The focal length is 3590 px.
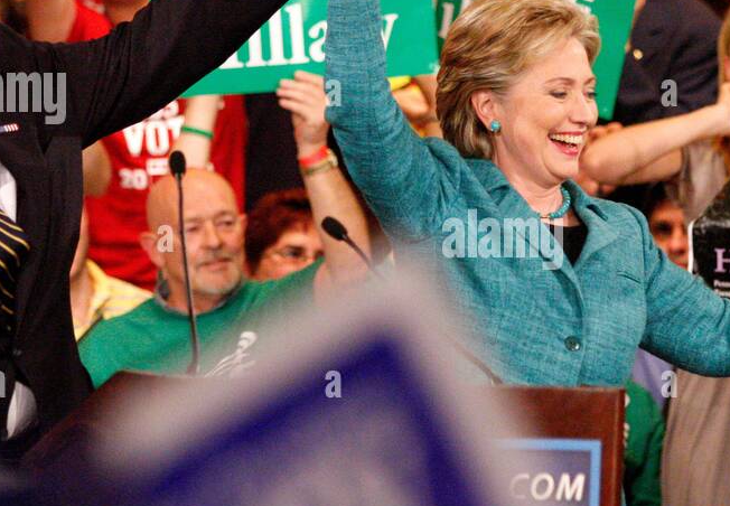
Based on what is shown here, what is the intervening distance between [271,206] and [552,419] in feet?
15.4

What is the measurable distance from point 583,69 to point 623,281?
347 mm

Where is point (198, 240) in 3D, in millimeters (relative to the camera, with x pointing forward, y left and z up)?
(8820, 407, 31)

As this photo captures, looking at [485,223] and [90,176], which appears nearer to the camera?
[485,223]

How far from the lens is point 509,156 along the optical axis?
584 cm

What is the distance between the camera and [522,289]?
5619mm

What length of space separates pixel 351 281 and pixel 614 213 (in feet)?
8.02

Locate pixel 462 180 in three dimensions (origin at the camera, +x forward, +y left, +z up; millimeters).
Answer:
(5707, -156, 115)

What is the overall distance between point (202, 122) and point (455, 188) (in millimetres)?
3929

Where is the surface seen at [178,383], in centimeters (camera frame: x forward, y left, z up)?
(464, 24, -17)

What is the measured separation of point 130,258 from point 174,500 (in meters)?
5.19

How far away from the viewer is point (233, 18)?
19.8 feet

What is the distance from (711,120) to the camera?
9055mm

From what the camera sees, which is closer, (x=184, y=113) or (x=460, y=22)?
(x=460, y=22)

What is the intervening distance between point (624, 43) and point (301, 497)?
172 inches

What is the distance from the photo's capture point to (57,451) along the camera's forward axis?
457 centimetres

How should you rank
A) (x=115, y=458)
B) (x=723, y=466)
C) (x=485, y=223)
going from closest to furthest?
(x=115, y=458)
(x=485, y=223)
(x=723, y=466)

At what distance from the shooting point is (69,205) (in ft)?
19.2

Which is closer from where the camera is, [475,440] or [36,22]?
[475,440]

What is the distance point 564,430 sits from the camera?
4.66 m

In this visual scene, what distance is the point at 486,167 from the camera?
5.78 metres

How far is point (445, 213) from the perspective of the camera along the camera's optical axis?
5594 mm

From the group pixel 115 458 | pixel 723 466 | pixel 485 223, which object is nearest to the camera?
pixel 115 458
